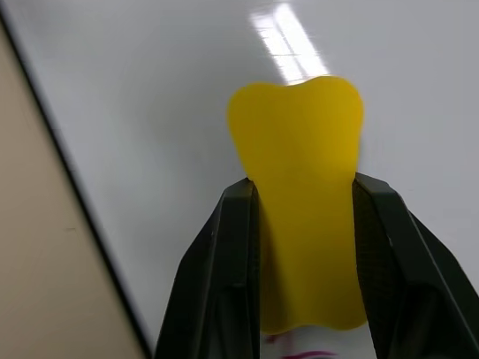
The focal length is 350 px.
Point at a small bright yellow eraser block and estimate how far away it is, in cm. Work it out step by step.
Location: (295, 134)
Opposite edges: (293, 86), (308, 323)
Apparent span = √((308 − 293)² + (323 − 86)²) = 237 px
True span ≈ 6.1 cm
Distance from the camera = focal length × true span ÷ apparent span = 350 × 6.1 ÷ 237 = 9.0 cm
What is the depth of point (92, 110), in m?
0.130
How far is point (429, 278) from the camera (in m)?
0.061
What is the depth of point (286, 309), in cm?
8.8
